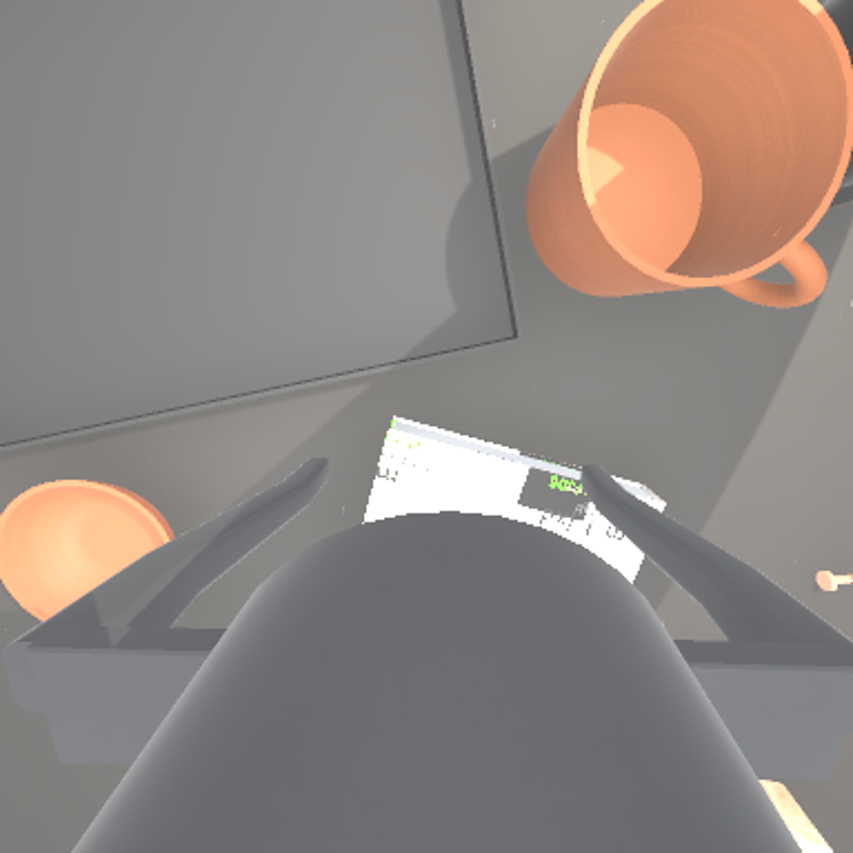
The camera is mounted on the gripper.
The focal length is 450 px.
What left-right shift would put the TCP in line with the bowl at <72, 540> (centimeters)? Left by 21.4 centimeters.
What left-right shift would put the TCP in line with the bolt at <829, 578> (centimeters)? Right by 22.8 centimeters.
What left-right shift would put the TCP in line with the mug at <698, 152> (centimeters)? Right by 11.7 centimeters.
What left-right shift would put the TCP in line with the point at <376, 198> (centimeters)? Left by 3.9 centimeters.
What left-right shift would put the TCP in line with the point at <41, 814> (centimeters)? Left by 27.8 centimeters.
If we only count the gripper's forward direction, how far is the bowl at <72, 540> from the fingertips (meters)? 0.058 meters.
